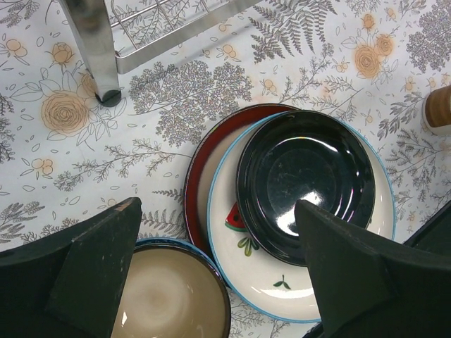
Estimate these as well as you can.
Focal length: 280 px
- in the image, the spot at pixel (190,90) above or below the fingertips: Above.
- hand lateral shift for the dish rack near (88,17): Left 0.07 m.
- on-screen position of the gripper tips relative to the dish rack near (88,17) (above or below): Below.
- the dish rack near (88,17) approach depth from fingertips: 0.07 m.
